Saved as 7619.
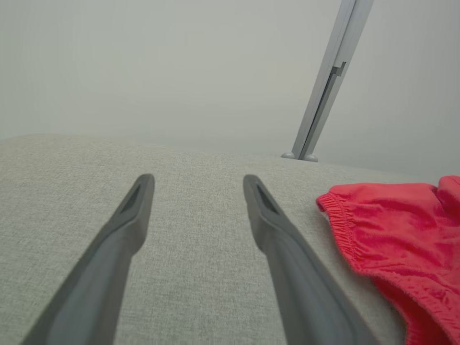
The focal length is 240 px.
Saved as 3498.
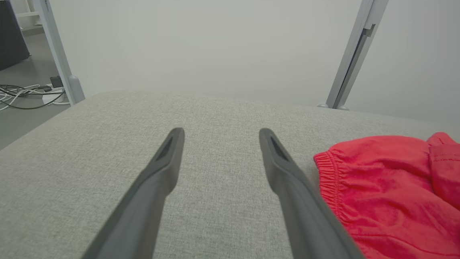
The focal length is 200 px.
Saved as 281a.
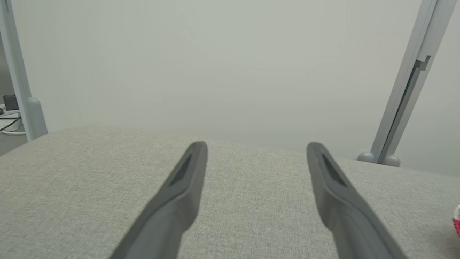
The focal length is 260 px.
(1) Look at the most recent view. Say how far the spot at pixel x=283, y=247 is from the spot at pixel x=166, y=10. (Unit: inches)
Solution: From the spot at pixel x=283, y=247 to the spot at pixel x=166, y=10 it is 23.3 inches.
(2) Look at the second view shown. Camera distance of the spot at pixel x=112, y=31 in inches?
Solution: The camera is separated from the spot at pixel x=112, y=31 by 25.4 inches.
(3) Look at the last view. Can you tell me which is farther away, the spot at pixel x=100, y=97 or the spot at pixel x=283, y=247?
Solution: Given the spot at pixel x=100, y=97 and the spot at pixel x=283, y=247, the farther one from the lens is the spot at pixel x=100, y=97.
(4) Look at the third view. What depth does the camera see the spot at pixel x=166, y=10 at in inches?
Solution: The range from the camera to the spot at pixel x=166, y=10 is 25.0 inches.
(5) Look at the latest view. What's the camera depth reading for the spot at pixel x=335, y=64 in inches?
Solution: The depth of the spot at pixel x=335, y=64 is 23.0 inches.
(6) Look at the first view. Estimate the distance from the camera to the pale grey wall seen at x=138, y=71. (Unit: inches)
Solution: Looking through the camera, the pale grey wall seen at x=138, y=71 is about 23.2 inches away.
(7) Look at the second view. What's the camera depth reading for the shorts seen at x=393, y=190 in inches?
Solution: The depth at the shorts seen at x=393, y=190 is 7.2 inches.
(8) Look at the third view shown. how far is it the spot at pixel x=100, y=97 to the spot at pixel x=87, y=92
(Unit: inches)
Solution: Measured in 3D, the distance from the spot at pixel x=100, y=97 to the spot at pixel x=87, y=92 is 1.6 inches.
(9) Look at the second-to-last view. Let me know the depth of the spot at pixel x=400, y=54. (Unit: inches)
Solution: Along the camera's viewing axis, the spot at pixel x=400, y=54 is 22.1 inches out.
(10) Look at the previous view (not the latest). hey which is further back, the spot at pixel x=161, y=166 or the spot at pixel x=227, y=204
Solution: As for the spot at pixel x=161, y=166 and the spot at pixel x=227, y=204, the farther away is the spot at pixel x=227, y=204.
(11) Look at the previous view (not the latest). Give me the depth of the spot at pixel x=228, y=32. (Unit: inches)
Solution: From where the picture was taken, the spot at pixel x=228, y=32 is about 23.5 inches away.
